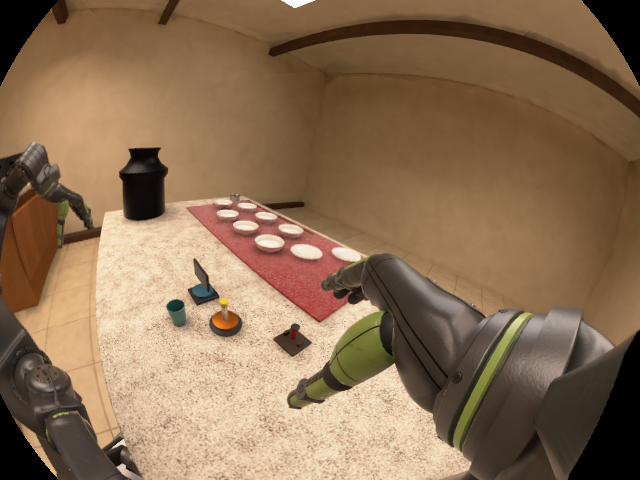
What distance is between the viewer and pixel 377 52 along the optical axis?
2974 mm

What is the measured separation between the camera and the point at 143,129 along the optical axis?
236.1 centimetres

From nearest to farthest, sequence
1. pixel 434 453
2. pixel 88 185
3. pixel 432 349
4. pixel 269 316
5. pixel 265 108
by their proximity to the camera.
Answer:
1. pixel 432 349
2. pixel 434 453
3. pixel 269 316
4. pixel 88 185
5. pixel 265 108

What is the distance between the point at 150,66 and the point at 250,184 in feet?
11.185

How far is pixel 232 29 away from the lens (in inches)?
97.03

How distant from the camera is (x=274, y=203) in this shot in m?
5.374

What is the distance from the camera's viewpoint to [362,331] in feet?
0.302

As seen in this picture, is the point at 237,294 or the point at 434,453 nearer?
the point at 434,453

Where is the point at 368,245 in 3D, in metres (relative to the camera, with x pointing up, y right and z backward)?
(-0.113, 1.000, -4.332)

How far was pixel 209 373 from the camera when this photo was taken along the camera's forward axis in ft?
1.596

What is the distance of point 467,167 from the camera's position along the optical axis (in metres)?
3.338

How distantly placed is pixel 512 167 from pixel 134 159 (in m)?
5.344

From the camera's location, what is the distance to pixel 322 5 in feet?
5.821

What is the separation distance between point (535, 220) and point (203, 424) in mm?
5006

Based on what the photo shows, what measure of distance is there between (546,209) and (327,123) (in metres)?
5.574

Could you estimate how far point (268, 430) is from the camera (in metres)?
0.378

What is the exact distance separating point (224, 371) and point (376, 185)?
477.2 centimetres

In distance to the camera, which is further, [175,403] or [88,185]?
[88,185]

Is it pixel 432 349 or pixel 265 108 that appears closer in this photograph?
pixel 432 349

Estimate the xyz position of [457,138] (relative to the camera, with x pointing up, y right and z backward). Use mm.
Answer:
(2027, 2746, -3322)

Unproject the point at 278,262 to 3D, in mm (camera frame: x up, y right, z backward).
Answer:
(-124, -228, -1157)

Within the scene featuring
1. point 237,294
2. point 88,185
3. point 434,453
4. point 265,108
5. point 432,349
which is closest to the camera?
point 432,349

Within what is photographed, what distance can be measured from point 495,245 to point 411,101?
3.496 m
